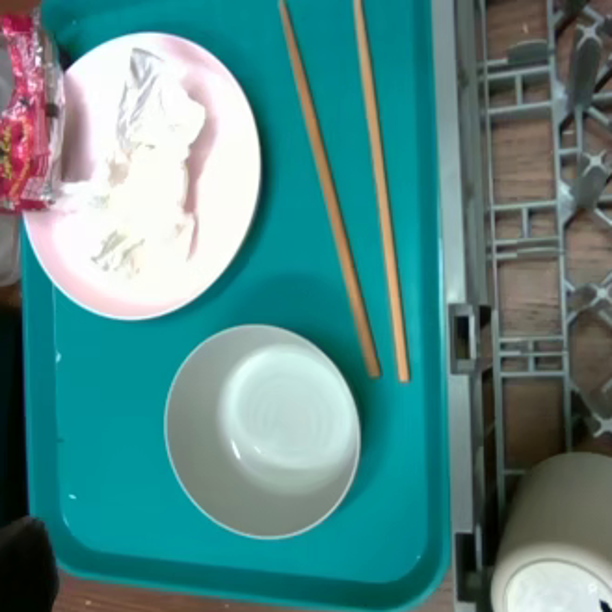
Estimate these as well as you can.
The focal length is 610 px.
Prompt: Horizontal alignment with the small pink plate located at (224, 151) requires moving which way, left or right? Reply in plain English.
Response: Left, no doubt.

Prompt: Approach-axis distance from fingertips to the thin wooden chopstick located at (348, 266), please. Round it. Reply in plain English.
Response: Approximately 27 cm.

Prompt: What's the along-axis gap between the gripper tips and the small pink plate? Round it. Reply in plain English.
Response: 32 cm more.

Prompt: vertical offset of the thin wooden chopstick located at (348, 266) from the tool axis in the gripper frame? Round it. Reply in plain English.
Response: Shift 4 cm down.

